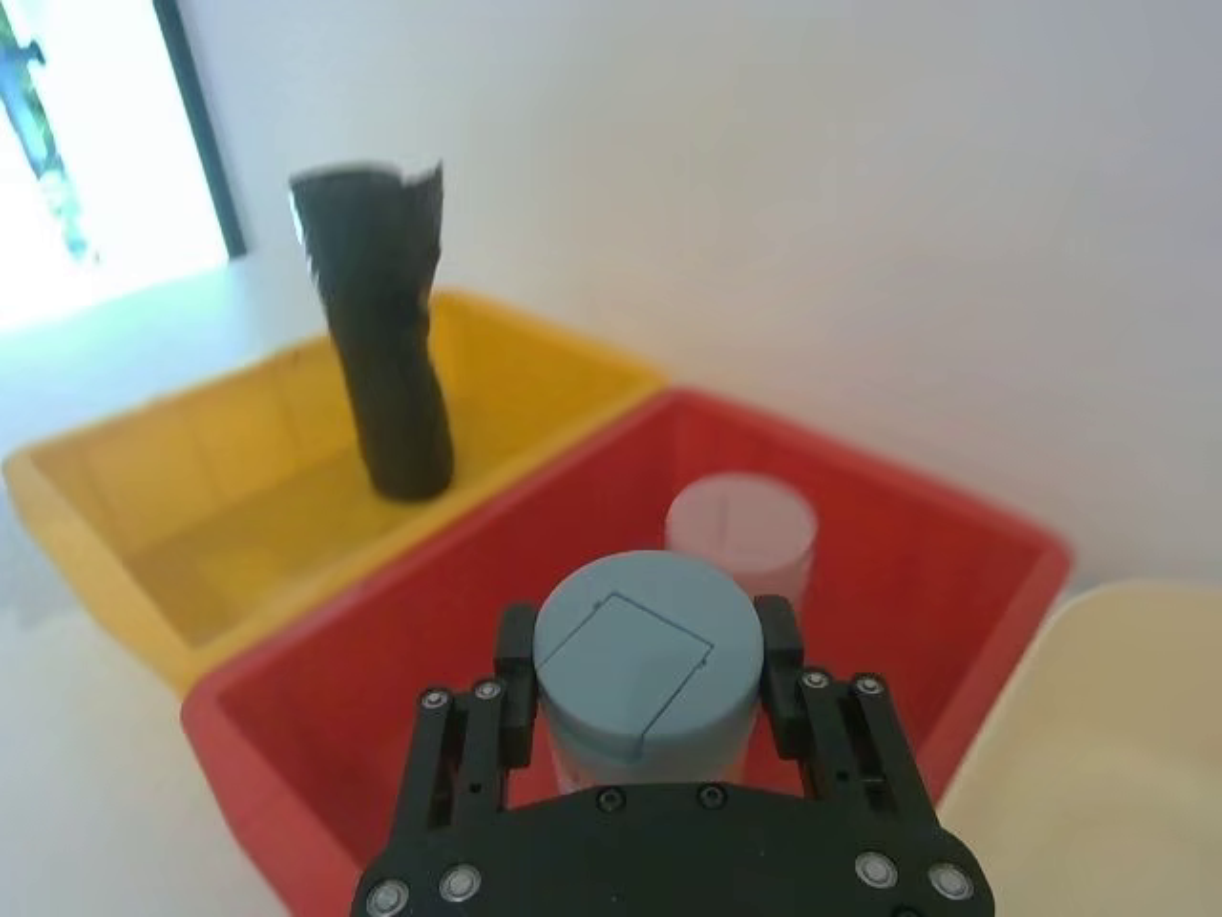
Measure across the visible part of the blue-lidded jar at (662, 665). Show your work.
True size ~ 4.5 cm
Edges: (538, 672), (763, 661)
Size in the image = sqrt((763 - 538)**2 + (672 - 661)**2) = 225 px
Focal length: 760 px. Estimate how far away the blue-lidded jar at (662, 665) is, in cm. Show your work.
Distance = focal length * true size / size in the image = 760 * 4.5 / 225 = 15.2 cm
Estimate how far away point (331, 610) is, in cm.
24.3
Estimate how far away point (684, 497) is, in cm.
26.5
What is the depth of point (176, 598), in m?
0.336
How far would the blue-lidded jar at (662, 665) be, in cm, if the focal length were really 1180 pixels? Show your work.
Distance = focal length * true size / size in the image = 1180 * 4.5 / 225 = 23.6 cm
